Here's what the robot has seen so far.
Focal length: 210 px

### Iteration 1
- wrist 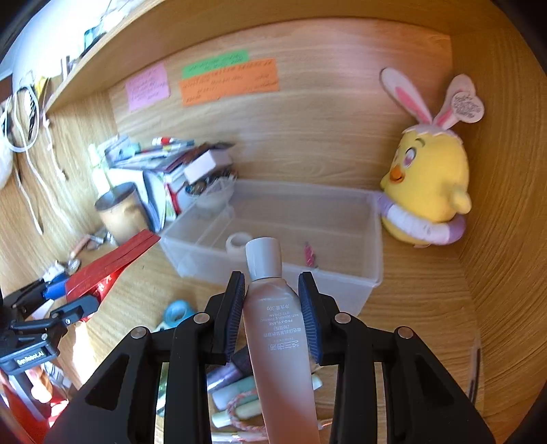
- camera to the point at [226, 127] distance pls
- Roughly 38.2 centimetres from the viewpoint.
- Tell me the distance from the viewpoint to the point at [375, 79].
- Depth: 24.9 centimetres.

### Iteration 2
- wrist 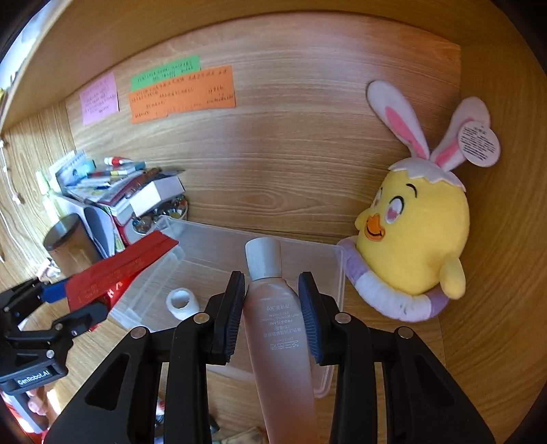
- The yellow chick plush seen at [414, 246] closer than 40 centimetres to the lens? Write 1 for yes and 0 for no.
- 1
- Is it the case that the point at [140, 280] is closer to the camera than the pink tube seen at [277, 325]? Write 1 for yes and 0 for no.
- 0
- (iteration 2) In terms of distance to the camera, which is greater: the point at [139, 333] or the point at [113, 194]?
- The point at [113, 194], it's more distant.

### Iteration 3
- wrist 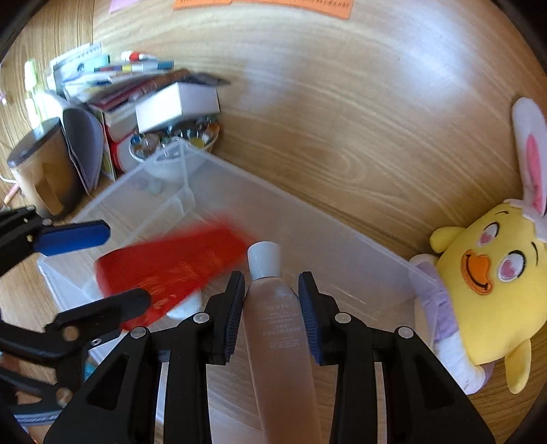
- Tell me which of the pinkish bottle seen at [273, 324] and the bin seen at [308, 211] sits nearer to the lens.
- Going with the pinkish bottle.

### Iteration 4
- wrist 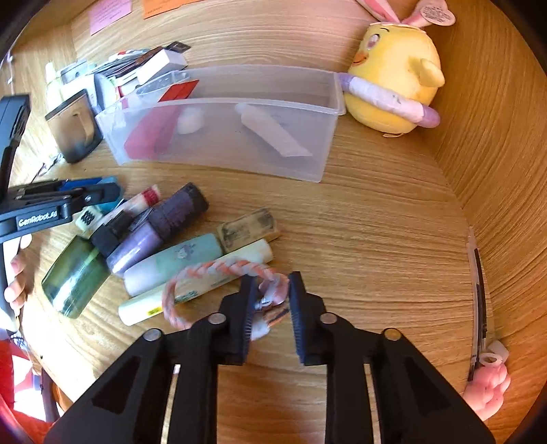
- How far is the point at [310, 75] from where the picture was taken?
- 22.1 centimetres, roughly.
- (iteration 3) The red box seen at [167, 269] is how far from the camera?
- Close to 13.1 centimetres.
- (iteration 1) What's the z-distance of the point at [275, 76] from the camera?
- That's 29.6 centimetres.
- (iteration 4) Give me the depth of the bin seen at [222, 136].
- Maybe 16.5 centimetres.
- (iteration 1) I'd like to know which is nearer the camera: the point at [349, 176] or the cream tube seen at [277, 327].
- the cream tube seen at [277, 327]
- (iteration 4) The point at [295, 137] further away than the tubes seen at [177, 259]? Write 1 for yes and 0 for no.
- 1
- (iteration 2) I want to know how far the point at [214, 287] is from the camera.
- 27.8 centimetres or so.
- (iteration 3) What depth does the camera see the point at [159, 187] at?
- Depth: 22.6 centimetres.
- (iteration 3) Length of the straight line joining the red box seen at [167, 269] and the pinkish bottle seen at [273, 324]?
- Roughly 8.2 centimetres.
